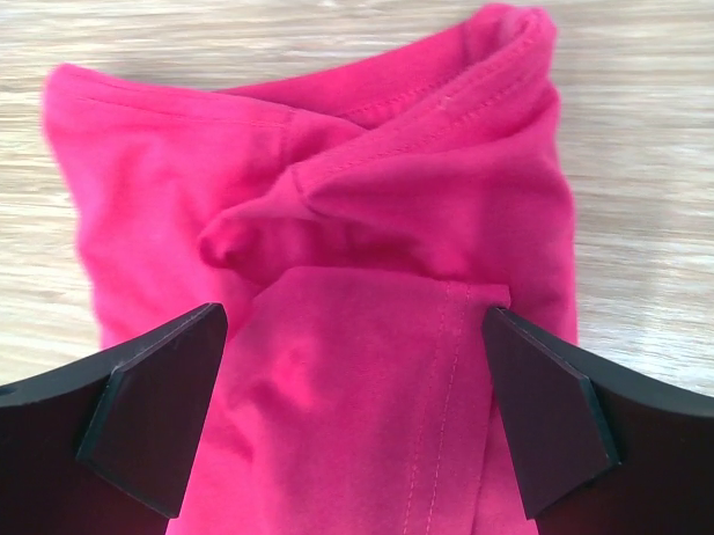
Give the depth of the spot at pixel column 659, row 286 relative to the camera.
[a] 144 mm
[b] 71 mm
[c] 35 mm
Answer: [a]
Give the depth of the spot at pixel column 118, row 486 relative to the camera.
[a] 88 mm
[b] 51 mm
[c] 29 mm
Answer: [a]
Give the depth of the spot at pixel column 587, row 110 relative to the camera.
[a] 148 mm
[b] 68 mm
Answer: [a]
